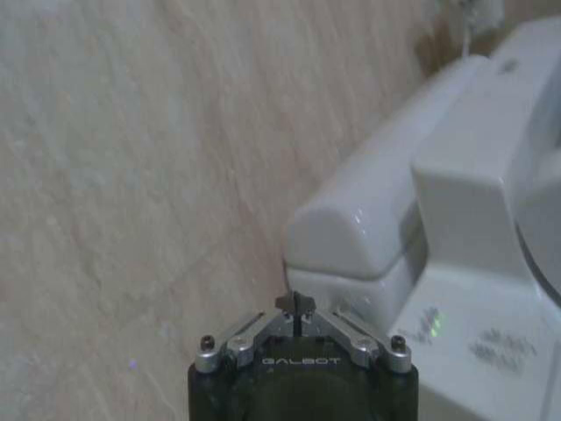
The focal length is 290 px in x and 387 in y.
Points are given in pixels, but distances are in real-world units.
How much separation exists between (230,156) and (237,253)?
0.113 m

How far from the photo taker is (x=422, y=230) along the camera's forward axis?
33.5 centimetres

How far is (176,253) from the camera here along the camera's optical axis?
388 millimetres

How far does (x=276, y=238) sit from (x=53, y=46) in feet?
1.126

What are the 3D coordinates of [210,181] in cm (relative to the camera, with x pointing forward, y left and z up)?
(42.3, 10.8, 3.8)

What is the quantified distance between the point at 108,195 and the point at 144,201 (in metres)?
0.040

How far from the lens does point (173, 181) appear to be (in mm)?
391

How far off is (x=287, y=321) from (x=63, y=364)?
0.298 metres

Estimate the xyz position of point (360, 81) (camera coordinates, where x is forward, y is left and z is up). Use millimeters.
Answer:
(651, -175, 229)

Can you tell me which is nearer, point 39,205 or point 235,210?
point 39,205

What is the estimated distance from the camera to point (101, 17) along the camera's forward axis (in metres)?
0.354

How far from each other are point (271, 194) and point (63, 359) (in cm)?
31.5

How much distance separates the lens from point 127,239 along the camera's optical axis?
0.354 m

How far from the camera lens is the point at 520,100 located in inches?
11.04

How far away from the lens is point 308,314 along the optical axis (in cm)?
16.3

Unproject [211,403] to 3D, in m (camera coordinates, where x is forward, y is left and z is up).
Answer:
(0.104, 0.026, -0.051)

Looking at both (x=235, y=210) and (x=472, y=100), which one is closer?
(x=472, y=100)

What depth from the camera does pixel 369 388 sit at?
11.2cm

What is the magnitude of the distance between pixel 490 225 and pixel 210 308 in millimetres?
340

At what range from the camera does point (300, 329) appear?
0.160m

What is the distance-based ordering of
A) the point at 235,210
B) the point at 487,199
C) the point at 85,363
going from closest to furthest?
the point at 487,199 < the point at 85,363 < the point at 235,210

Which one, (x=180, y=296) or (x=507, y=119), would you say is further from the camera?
(x=180, y=296)

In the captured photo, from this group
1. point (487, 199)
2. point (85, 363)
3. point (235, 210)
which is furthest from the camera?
point (235, 210)
